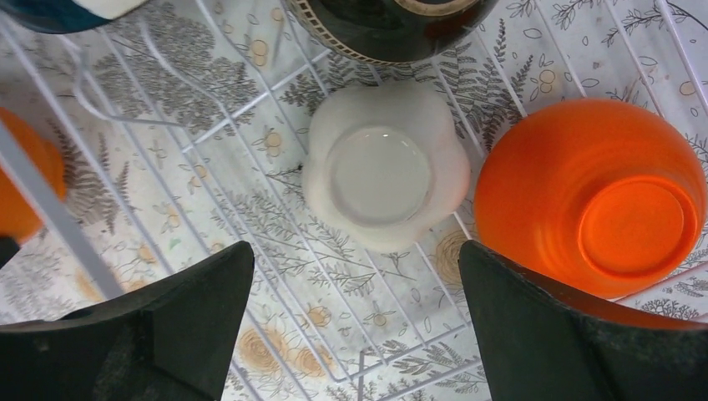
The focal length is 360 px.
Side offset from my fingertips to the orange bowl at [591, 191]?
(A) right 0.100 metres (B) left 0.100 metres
(A)
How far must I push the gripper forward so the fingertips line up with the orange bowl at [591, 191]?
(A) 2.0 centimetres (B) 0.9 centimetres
(A)
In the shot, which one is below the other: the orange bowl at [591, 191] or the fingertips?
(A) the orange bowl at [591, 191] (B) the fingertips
(B)
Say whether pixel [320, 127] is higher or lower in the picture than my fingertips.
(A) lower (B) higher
(B)
